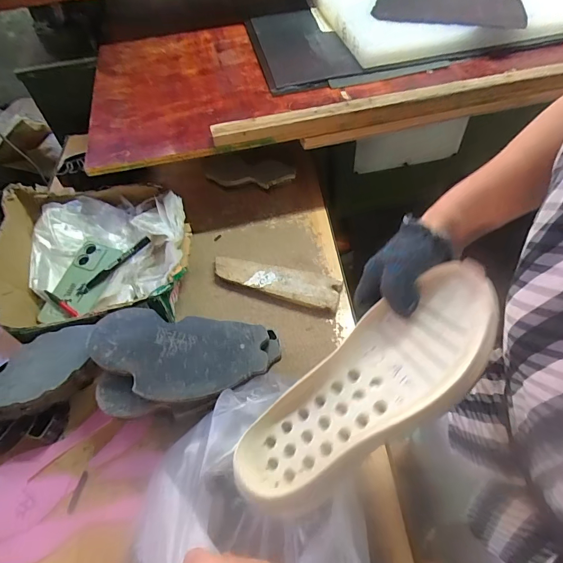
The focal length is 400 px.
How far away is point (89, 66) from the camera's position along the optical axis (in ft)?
3.302

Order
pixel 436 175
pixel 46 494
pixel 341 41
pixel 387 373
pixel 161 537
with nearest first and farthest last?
pixel 387 373
pixel 161 537
pixel 46 494
pixel 341 41
pixel 436 175

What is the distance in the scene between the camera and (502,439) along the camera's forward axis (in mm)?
370

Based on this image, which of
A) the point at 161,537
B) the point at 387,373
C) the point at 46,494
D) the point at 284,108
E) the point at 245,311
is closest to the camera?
the point at 387,373

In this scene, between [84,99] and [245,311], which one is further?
[84,99]

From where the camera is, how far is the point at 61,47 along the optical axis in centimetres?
112.3

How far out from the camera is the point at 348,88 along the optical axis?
31.69 inches

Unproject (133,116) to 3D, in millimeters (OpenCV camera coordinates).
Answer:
(-298, -331, 797)

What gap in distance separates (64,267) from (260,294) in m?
0.363

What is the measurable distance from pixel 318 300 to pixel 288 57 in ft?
1.908

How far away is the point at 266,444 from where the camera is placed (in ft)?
1.137

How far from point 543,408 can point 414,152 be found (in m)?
1.428

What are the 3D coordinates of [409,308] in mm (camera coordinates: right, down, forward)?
(115, 24, 356)

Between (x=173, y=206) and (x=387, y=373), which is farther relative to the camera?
(x=173, y=206)

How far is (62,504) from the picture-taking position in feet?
1.669

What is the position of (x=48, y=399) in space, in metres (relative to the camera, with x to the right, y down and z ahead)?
(-0.327, 0.165, 0.557)

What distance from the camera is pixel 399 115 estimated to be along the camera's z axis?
741mm

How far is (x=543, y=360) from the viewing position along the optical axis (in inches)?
8.87

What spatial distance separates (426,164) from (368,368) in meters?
1.392

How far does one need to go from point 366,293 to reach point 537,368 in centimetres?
18.7

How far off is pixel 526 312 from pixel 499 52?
84.6cm

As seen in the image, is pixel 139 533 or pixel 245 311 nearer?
pixel 139 533

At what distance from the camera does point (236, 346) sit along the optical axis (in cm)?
51.2
